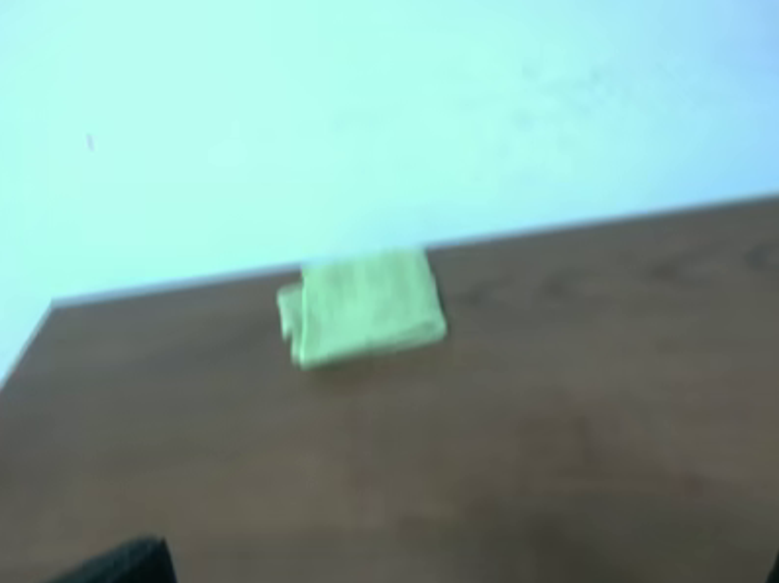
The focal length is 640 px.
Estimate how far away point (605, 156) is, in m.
0.70
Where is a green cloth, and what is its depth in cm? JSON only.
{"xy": [362, 309], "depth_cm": 62.8}
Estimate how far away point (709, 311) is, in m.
0.60
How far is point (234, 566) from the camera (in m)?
0.49
